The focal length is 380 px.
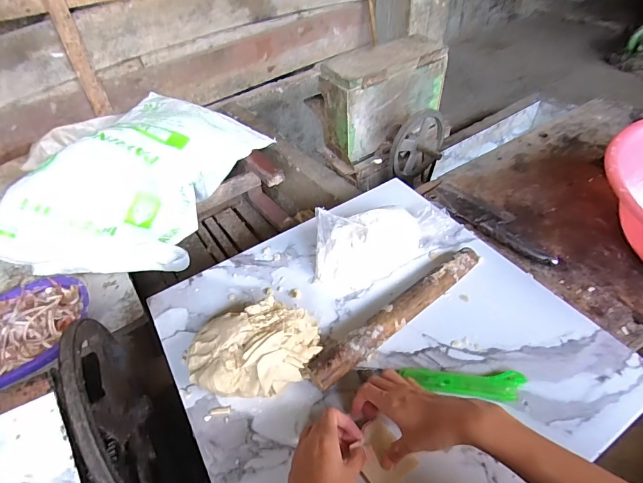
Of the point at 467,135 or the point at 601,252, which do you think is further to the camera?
the point at 467,135

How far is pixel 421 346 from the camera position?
1.637 feet

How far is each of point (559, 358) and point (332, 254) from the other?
0.320 metres

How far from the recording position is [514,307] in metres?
0.524

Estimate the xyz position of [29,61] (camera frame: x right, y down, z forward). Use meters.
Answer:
(-0.871, -0.537, 1.146)

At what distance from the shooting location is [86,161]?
907 millimetres

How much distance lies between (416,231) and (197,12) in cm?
124.6

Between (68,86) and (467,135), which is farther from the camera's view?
(467,135)

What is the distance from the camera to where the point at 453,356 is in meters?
0.484

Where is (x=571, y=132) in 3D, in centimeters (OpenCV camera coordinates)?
(53.5, -23.3, 81.7)

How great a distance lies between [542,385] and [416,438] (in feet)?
0.624

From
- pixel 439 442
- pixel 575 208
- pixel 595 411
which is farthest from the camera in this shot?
pixel 575 208

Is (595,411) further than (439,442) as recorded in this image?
Yes

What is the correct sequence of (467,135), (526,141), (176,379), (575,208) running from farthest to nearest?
(467,135)
(526,141)
(575,208)
(176,379)

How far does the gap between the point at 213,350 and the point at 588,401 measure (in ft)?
1.443

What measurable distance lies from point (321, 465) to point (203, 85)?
1490 mm

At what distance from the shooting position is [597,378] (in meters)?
0.453

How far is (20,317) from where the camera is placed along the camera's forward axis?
0.715m

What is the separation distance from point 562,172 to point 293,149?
74.5 cm

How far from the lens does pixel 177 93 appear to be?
145.3cm

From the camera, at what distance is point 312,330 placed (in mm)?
500

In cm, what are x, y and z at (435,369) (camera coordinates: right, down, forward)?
(14.2, 15.9, 47.5)

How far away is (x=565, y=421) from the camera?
41.7cm
